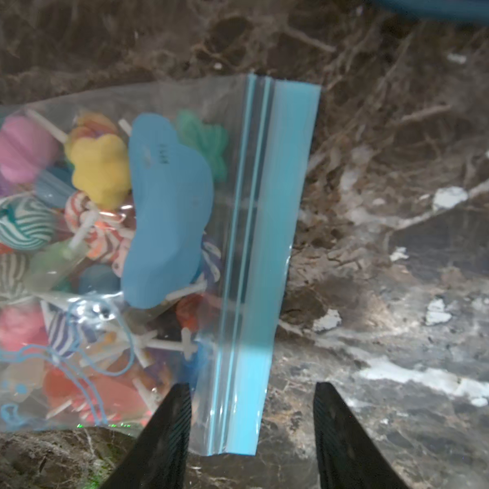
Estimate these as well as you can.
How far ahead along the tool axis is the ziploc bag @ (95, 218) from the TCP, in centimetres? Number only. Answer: 3
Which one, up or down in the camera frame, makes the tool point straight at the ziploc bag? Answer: up
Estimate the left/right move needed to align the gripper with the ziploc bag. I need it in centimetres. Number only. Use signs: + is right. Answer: -6
